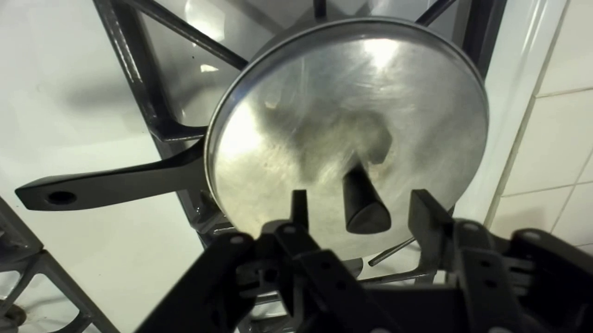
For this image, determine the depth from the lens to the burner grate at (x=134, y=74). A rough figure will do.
23 centimeters.
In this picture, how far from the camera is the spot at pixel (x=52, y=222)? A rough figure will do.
It's 31 centimeters away.
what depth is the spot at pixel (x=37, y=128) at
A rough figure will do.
That's 25 centimeters.
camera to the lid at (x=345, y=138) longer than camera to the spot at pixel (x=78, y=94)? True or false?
False.
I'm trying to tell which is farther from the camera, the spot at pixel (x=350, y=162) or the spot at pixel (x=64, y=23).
I think the spot at pixel (x=64, y=23).
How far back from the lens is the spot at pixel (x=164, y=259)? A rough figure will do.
Looks like 36 centimeters.
